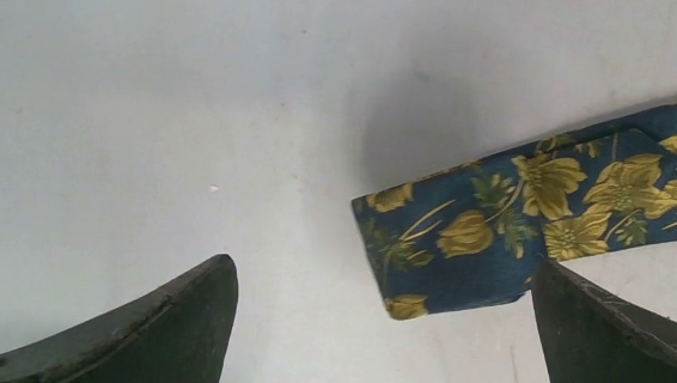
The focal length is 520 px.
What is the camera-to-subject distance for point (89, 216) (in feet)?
0.967

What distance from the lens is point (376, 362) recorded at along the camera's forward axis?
27.9 cm

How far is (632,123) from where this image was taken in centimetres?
23.2

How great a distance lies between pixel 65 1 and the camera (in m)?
0.279

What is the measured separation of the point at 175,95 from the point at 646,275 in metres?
0.260

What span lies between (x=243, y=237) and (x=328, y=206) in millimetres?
50

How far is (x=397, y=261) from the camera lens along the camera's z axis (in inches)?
8.30

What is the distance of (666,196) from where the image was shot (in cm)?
23.2

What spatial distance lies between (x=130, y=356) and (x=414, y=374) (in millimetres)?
213

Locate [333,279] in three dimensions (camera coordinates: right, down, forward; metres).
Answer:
(-0.002, 0.047, 0.276)

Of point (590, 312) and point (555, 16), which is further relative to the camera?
point (555, 16)

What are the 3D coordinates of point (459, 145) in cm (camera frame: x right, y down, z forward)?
(6.1, -2.3, 25.5)

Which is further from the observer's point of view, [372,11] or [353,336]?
[353,336]

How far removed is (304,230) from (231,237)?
0.132ft

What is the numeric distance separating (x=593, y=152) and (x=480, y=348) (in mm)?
118

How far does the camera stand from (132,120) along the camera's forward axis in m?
0.282

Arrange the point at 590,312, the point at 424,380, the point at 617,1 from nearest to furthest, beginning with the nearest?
the point at 590,312 → the point at 617,1 → the point at 424,380

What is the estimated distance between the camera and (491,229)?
0.633ft

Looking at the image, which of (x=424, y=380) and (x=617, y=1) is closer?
(x=617, y=1)

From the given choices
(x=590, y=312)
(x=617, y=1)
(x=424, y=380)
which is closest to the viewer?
(x=590, y=312)

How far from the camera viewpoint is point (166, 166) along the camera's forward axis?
0.928 ft

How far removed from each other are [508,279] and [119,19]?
23.0 centimetres

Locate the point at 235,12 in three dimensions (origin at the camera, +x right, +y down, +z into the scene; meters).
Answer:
(-0.051, -0.089, 0.265)
